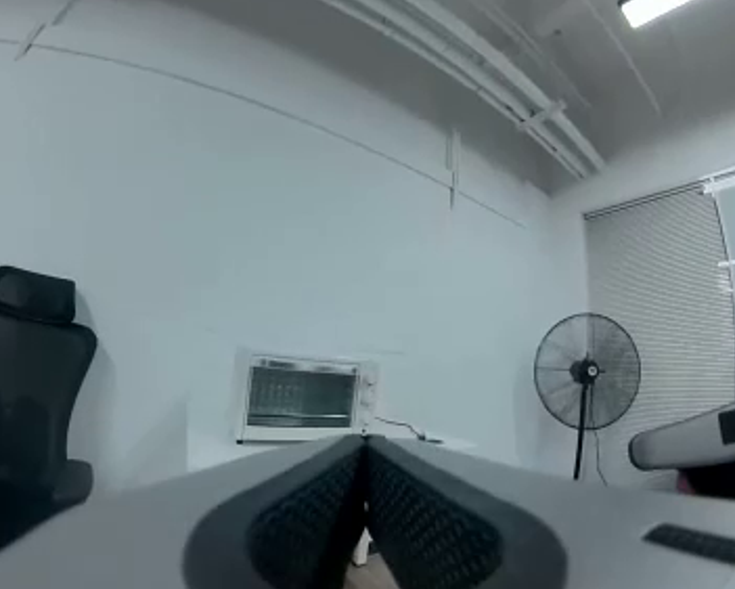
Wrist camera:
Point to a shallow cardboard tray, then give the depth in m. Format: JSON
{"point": null, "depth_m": null}
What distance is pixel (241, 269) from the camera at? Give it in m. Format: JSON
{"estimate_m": 1.24}
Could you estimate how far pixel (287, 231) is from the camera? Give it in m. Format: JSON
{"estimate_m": 1.36}
